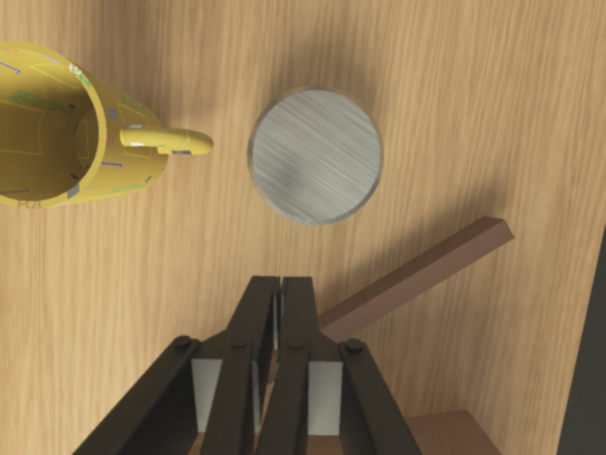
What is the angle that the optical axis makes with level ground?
Approximately 82 degrees
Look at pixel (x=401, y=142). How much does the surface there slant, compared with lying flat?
Approximately 0 degrees
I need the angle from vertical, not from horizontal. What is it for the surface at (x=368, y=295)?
Approximately 1 degree
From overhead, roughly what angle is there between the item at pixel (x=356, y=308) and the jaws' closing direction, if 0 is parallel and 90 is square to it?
Approximately 32 degrees
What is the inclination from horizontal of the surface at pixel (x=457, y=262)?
Approximately 0 degrees
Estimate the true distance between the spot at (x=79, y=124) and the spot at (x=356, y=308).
Approximately 8.8 inches
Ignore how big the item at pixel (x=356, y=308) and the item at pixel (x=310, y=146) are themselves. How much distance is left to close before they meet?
Approximately 2.2 inches
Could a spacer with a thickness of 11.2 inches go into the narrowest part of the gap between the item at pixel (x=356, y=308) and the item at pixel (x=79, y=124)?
No
